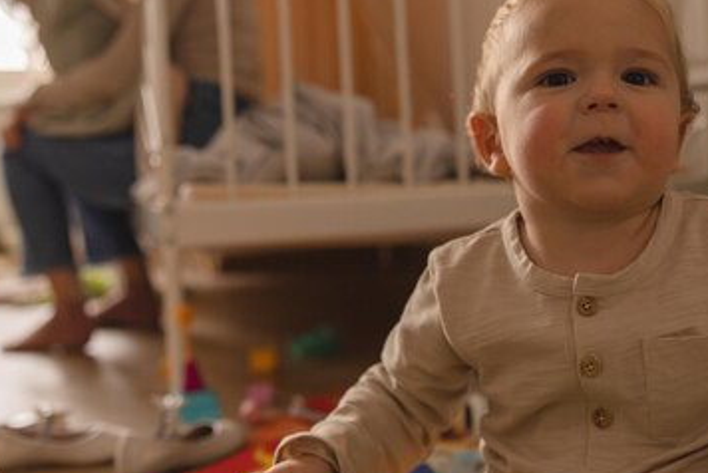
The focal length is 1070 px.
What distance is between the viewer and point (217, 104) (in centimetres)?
183

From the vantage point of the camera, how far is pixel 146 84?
208 cm

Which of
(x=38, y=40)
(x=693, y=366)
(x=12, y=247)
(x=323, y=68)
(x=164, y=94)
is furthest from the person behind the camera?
(x=12, y=247)

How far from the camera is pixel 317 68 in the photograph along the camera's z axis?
2767mm

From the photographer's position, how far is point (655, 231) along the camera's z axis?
29.2 inches

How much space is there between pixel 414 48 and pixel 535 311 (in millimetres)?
1713

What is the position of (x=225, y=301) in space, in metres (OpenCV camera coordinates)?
(-0.31, 0.16, 2.65)

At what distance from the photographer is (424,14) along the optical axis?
238 cm

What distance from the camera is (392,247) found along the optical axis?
3.03 meters

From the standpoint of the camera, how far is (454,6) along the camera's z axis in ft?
5.33

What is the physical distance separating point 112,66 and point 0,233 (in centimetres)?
213

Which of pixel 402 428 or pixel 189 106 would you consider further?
pixel 189 106

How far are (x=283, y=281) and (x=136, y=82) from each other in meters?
0.92

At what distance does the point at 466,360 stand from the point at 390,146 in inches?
35.6

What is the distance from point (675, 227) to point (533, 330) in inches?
4.9

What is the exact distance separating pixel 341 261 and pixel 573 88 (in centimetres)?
240

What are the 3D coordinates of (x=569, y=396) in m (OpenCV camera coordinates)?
(0.15, 0.11, 0.74)

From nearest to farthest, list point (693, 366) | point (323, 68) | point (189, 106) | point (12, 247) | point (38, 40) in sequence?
point (693, 366), point (189, 106), point (38, 40), point (323, 68), point (12, 247)

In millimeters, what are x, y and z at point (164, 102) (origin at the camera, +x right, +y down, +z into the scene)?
(-254, -180, 1440)

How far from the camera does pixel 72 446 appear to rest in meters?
1.30

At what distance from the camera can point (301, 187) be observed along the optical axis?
155cm
